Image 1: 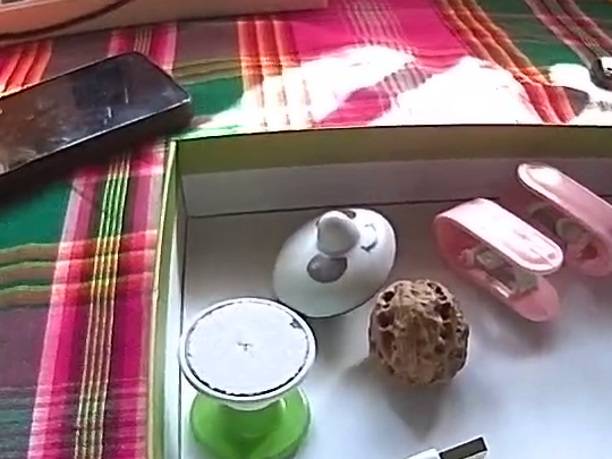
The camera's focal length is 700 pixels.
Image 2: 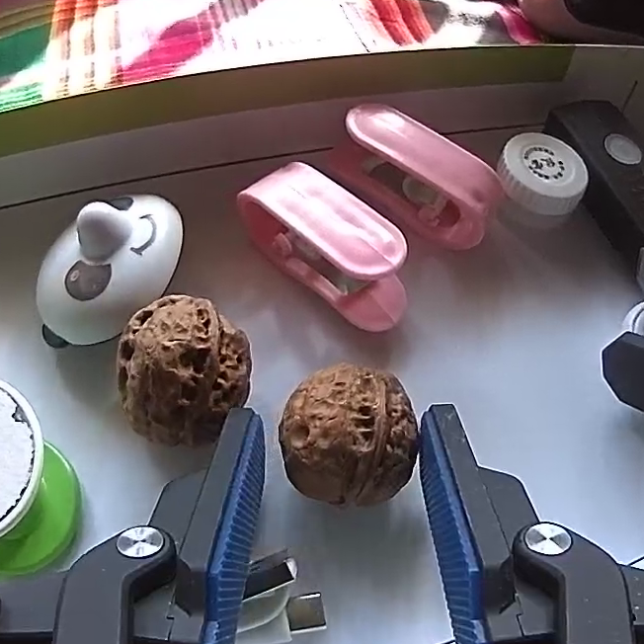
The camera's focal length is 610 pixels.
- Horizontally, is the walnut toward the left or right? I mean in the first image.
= right
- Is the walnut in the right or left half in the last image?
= left
